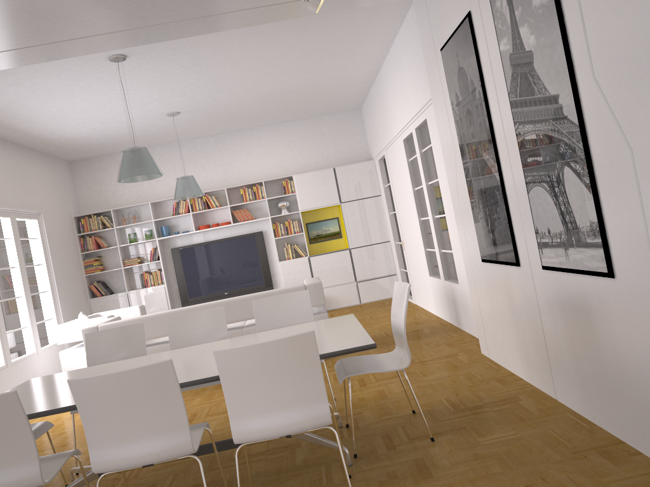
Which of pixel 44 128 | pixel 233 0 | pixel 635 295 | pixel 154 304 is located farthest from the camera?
pixel 154 304

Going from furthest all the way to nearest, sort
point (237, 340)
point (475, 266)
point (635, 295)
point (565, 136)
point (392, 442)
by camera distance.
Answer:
1. point (475, 266)
2. point (237, 340)
3. point (392, 442)
4. point (565, 136)
5. point (635, 295)

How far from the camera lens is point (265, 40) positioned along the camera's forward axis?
6.00 metres

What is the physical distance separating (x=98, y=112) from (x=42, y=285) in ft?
9.02

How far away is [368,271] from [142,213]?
417 centimetres

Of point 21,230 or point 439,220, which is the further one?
point 21,230

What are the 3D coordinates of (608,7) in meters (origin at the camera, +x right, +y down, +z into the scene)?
(1.18, -0.93, 2.35)

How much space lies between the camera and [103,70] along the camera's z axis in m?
5.96

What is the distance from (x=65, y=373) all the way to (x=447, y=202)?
154 inches

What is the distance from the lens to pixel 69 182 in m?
9.91

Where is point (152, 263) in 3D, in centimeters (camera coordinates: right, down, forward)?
(-310, 57, 1009)

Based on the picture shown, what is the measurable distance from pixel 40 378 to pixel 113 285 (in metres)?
6.29

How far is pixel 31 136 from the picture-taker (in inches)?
314

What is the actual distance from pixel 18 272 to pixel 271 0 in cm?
535

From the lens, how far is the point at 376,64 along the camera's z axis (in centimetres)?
775

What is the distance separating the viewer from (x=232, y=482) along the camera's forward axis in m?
3.35

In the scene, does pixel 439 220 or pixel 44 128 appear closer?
pixel 439 220

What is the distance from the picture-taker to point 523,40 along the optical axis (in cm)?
312

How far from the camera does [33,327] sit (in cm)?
764

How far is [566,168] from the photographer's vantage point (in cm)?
292

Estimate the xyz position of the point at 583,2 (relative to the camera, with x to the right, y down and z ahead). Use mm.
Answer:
(1155, -1023, 2513)

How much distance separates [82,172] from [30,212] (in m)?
2.11
